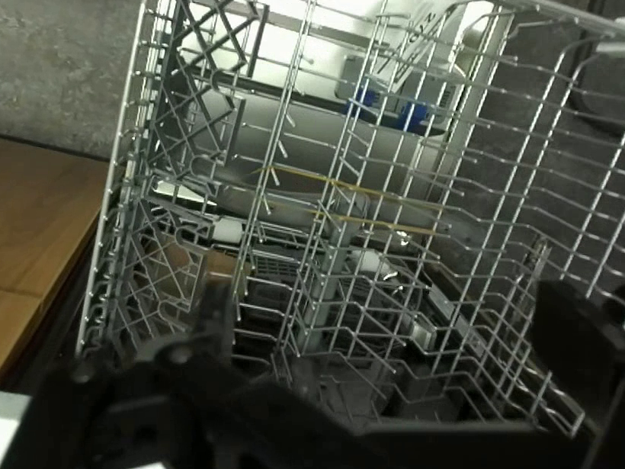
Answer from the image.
Question: Out of the spot at [541, 2] and the spot at [466, 66], which one is the farther away?
Answer: spot at [466, 66]

Question: Out of the spot at [129, 271] and the spot at [163, 370], which one is the farther away?
Answer: spot at [129, 271]

Question: Out of the spot at [26, 237] and the spot at [55, 348], which one is the farther away?
Answer: spot at [26, 237]

Question: Compute the norm of the vector from the spot at [129, 271] to the spot at [26, 237]. Give it in cm. Just the number.
Answer: 19.9

Question: The spot at [318, 461] — depth, in cm? Just the number.
Answer: 8.1

